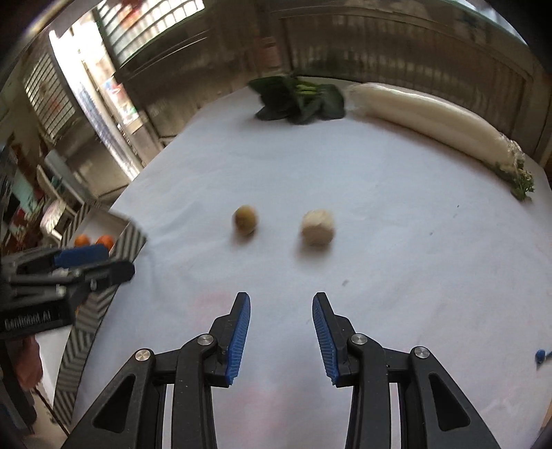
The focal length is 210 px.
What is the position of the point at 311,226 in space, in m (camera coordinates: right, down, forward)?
(0.027, -0.014, 0.166)

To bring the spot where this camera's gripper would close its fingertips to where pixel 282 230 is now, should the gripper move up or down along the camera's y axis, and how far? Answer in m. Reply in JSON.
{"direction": "up", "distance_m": 0.049}

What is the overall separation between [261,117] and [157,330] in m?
0.359

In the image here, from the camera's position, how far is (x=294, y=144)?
0.265 meters

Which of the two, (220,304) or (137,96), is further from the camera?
(137,96)

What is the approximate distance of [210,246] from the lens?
201 mm

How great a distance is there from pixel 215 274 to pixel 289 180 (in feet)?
0.418

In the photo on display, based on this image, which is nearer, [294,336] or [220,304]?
[294,336]

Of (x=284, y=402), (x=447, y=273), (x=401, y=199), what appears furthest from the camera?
(x=401, y=199)

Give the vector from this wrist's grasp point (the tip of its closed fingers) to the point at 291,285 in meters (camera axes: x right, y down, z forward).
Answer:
(0.010, -0.005, 0.037)

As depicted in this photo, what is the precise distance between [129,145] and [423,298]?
7.023 ft

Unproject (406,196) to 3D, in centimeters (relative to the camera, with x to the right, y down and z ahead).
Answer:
(13.4, -5.1, 18.8)

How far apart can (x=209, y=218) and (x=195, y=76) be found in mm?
672

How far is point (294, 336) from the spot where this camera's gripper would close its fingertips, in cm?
3.5

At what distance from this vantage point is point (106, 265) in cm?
10.6

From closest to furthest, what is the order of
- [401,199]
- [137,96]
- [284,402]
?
1. [284,402]
2. [401,199]
3. [137,96]

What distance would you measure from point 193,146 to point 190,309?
28.8 centimetres

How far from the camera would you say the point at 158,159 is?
13.35 inches

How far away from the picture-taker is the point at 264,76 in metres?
0.457

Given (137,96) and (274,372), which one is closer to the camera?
(274,372)

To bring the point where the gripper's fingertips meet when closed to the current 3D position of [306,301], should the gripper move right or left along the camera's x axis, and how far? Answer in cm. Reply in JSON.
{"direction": "right", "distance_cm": 2.1}

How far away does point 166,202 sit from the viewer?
256 mm

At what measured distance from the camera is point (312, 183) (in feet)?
0.719

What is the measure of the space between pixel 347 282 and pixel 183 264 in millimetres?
154

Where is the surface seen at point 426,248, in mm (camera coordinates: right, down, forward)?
(133, 3, 156)

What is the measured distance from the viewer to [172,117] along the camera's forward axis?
765 millimetres

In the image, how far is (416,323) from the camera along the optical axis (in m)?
0.128
